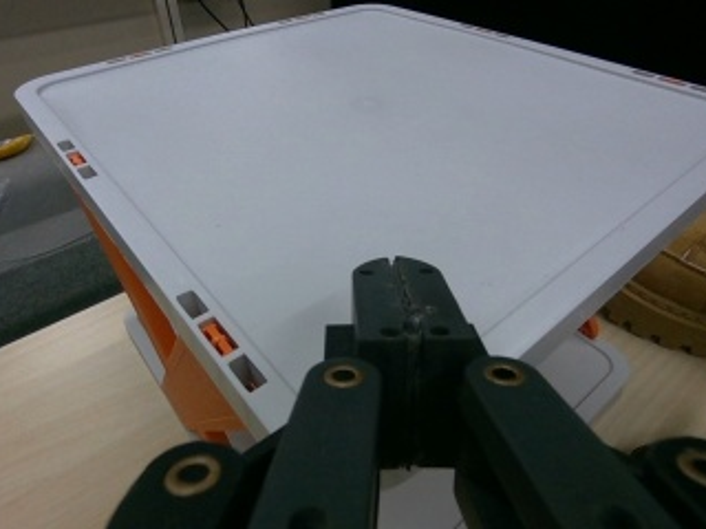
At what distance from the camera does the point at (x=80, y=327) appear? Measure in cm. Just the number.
34
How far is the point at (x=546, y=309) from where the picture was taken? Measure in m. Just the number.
0.11
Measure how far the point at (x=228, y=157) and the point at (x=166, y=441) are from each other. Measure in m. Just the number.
0.18
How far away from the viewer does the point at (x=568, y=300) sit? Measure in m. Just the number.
0.11
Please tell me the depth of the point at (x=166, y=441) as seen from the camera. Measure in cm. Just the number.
27
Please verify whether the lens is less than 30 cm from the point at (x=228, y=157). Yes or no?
Yes
